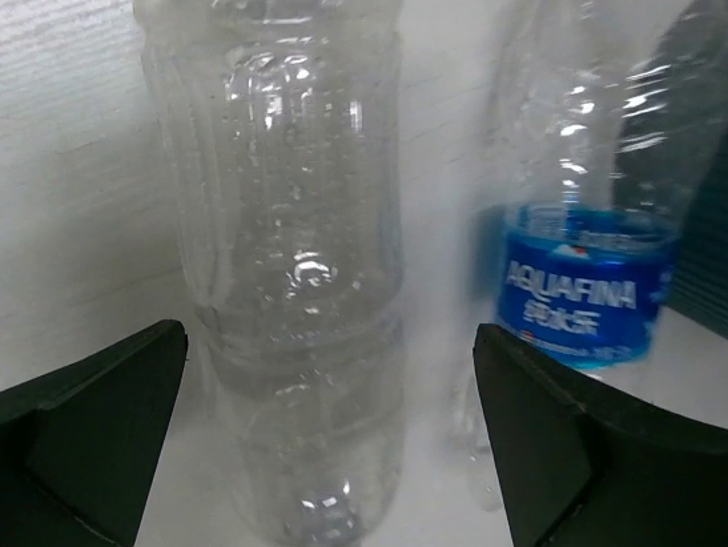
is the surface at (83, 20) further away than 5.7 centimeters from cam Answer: Yes
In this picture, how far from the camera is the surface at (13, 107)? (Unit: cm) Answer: 14.0 centimeters from the camera.
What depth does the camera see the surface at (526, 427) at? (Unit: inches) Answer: I'd estimate 4.2 inches.
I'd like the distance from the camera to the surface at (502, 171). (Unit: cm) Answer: That's 20.2 centimeters.
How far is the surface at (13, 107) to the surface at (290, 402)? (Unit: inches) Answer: About 5.1 inches, straight-line.
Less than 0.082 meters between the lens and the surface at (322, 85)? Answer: No
